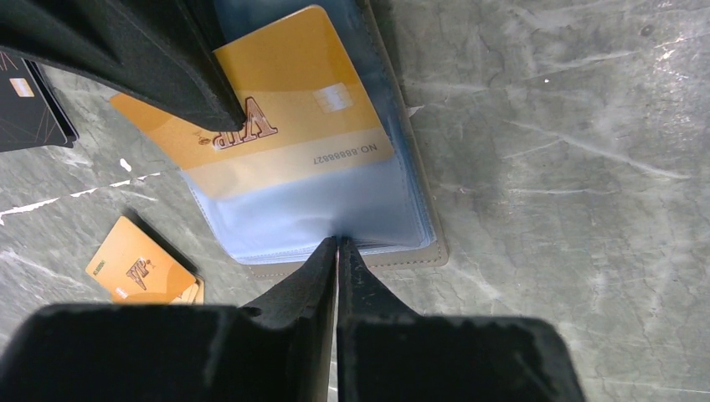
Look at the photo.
<question>Looking at this photo, what's the depth of the surface at column 291, row 41? Roughly is fine.</question>
<answer>Around 10 centimeters.</answer>
<question>How much more depth does the black card at column 28, row 105 have than the orange card at column 294, row 92? Roughly is fine.</question>
<answer>Approximately 6 centimeters.</answer>
<question>Tell me which of the surface at column 23, row 288 and the card holder at column 321, row 213 sits nearer to the lens.</question>
<answer>The nearer one is the card holder at column 321, row 213.</answer>
<question>How far is it from the card holder at column 321, row 213 over to the black card at column 28, row 105? Roughly is fine.</question>
<answer>About 15 centimeters.</answer>
<question>Which is closest to the camera between the surface at column 351, row 354 and the surface at column 67, row 160?</question>
<answer>The surface at column 351, row 354 is nearer.</answer>
